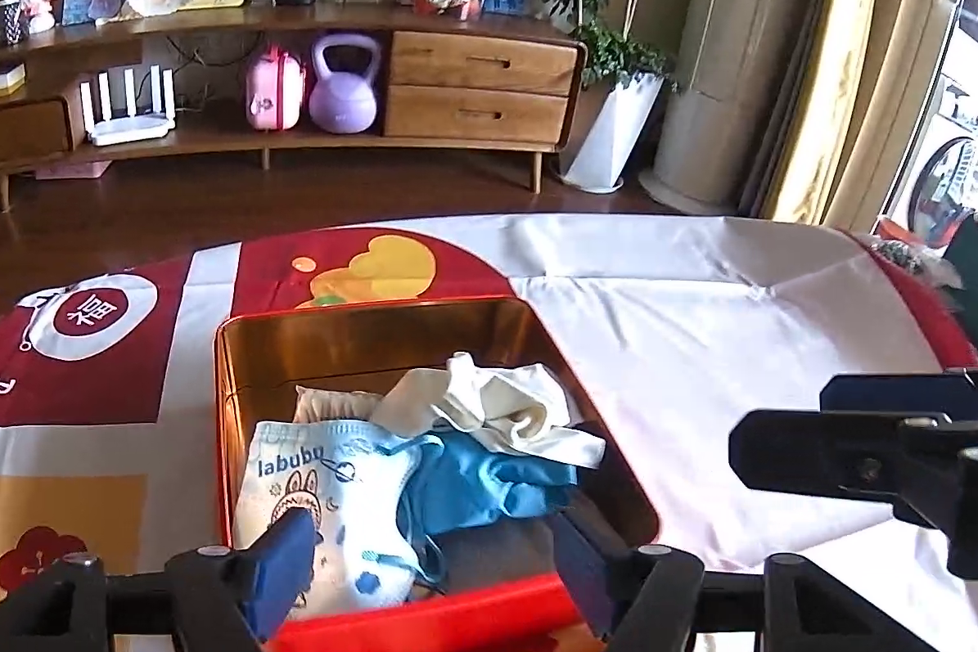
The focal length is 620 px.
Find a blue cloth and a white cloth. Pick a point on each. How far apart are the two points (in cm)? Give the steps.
Blue cloth: at (490, 483), depth ≈ 27.1 cm
White cloth: at (727, 335), depth ≈ 46.6 cm
Gap in the image plane ≈ 23.2 cm
Depth gap = 46.6 - 27.1 = 19.5 cm
Total distance = √(gap in the image plane² + depth gap²) = √(23.2² + 19.5²) = 30.3 cm
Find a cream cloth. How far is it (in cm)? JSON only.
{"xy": [507, 409], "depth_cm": 28.0}
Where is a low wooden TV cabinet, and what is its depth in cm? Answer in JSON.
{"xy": [482, 90], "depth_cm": 146.9}
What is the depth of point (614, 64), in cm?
146.0
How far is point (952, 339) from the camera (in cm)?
43.0
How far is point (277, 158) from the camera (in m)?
1.674
